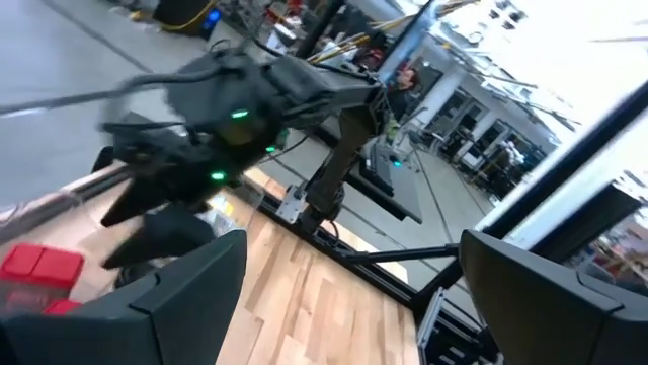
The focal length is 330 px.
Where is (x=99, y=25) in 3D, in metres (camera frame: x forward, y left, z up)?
(3.140, 2.200, 1.545)

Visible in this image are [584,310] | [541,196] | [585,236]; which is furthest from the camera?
[585,236]

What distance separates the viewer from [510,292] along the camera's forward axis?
0.08m

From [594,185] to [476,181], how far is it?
171.8 centimetres

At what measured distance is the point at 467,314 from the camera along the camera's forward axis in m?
0.98

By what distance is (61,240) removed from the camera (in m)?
0.47

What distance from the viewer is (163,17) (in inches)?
154.27

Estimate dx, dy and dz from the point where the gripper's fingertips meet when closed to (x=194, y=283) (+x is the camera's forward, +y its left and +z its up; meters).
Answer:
(-0.038, 0.039, -0.002)

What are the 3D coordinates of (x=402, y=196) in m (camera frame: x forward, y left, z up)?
(1.342, -0.309, -0.043)

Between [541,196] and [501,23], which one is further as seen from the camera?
[501,23]

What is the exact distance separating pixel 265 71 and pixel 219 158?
103 millimetres

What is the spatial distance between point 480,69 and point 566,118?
4.576 feet

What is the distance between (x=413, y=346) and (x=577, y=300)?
78.5 cm

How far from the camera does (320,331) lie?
0.62m

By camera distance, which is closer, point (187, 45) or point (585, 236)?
point (585, 236)

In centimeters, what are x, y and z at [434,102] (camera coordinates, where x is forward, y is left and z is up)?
(501.7, -165.5, 126.7)

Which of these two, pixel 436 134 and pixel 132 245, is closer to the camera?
pixel 132 245

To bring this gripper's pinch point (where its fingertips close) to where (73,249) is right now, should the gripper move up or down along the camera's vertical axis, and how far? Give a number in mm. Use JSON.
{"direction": "down", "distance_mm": 73}

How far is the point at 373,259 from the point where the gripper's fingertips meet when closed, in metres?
0.74

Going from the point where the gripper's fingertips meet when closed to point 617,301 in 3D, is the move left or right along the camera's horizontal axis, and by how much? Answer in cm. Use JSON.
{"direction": "right", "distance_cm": 4.5}

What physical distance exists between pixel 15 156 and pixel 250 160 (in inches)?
77.99

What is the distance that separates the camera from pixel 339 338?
2.092ft

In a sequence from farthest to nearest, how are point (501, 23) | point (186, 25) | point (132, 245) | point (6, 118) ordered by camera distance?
point (501, 23) > point (186, 25) > point (6, 118) > point (132, 245)

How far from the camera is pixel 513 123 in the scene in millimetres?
4967

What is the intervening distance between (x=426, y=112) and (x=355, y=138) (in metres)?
4.83

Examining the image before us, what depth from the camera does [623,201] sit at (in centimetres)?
356.0

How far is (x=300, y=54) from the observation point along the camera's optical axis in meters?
1.21
